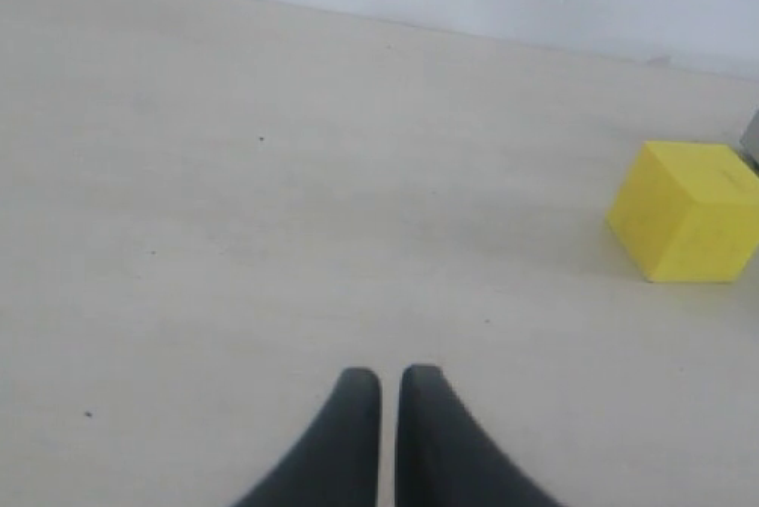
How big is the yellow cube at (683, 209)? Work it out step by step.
Physical span ≈ 8.4 cm
Endpoints: (629, 173), (751, 254)
Apparent span = √((751 − 629)² + (254 − 173)²) = 146 px
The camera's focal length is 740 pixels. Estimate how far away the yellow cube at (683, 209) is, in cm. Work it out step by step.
Distance from the camera = focal length × physical span / apparent span = 740 × 8.4 / 146 = 42.6 cm
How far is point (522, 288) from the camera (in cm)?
41.1
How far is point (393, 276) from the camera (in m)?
0.40
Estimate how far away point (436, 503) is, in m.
0.08
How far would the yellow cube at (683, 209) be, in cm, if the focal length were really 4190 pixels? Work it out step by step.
Distance from the camera = focal length × physical span / apparent span = 4190 × 8.4 / 146 = 241.1 cm
